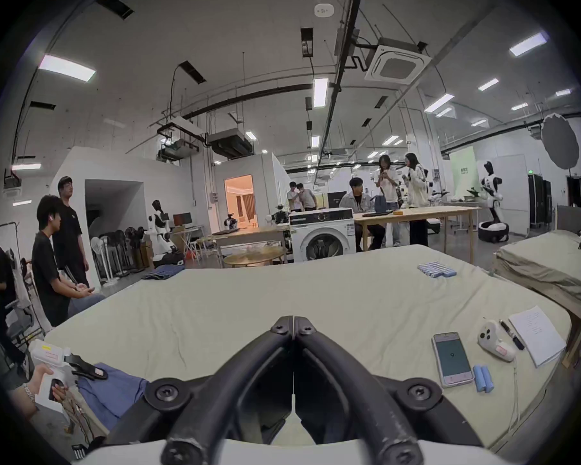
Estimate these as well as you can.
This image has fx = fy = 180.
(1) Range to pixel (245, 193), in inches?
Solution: ~268.1 in.
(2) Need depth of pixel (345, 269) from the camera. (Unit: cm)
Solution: ~89.9 cm.
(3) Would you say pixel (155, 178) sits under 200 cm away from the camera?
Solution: No.
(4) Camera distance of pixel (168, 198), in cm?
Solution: ~493.1 cm.
